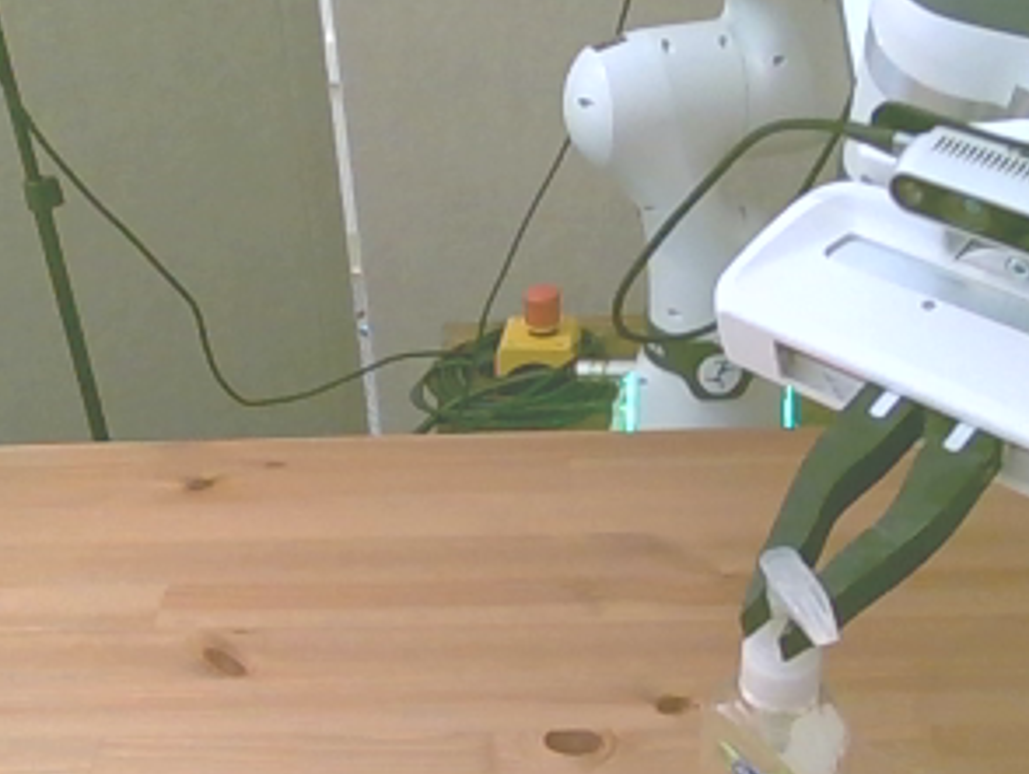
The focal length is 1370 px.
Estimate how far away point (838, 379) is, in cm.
51.4
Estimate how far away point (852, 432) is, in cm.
47.7
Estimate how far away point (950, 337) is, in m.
0.479
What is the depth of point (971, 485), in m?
0.461
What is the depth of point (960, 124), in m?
0.549
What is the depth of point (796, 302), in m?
0.508
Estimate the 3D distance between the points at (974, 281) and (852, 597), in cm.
12.9
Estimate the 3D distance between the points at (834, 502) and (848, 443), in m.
0.025
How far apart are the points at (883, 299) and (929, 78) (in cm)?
10.4
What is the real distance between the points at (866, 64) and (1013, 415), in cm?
19.0
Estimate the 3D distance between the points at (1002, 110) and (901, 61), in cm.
4.4
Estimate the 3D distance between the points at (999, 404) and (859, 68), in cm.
19.1
